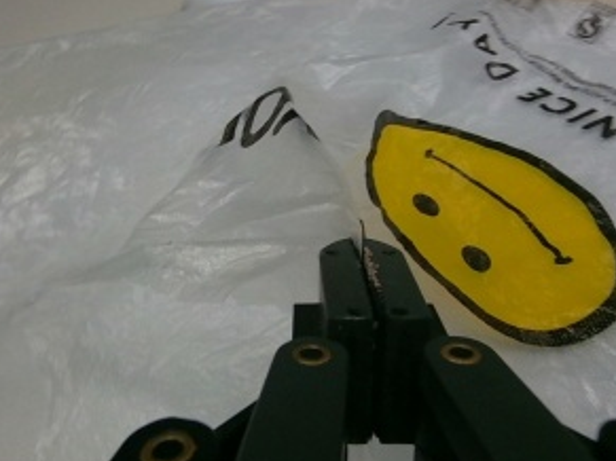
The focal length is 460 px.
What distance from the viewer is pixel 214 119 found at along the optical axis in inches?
10.31

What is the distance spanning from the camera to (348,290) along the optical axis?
8.5 cm

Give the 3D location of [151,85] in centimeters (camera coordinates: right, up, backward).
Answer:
(-9.5, 8.8, -28.1)

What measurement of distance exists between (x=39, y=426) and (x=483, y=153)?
21.4cm

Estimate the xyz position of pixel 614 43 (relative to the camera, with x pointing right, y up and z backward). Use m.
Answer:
(0.167, 0.102, -0.247)

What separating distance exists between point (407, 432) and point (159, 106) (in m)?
0.245

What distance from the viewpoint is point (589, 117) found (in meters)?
0.214

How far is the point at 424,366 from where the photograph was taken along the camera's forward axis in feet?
0.222

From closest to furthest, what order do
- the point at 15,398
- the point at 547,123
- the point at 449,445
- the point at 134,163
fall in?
the point at 449,445 < the point at 15,398 < the point at 547,123 < the point at 134,163

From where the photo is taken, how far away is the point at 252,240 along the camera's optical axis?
0.668 ft

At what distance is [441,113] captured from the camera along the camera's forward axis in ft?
0.747

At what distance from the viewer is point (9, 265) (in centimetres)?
22.6

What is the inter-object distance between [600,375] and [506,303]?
36 millimetres

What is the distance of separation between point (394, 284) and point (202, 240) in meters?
0.139

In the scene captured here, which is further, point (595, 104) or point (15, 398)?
point (595, 104)

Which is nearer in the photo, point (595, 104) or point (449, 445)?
point (449, 445)

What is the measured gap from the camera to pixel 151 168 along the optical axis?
24.5 cm

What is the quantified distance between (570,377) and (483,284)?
0.042m

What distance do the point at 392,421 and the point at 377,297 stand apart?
0.021 metres

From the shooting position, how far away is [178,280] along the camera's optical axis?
0.657ft

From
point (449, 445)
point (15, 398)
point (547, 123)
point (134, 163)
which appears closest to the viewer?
point (449, 445)

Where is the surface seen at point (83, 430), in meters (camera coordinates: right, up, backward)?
(-0.084, -0.075, -0.172)

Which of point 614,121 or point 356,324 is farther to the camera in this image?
point 614,121
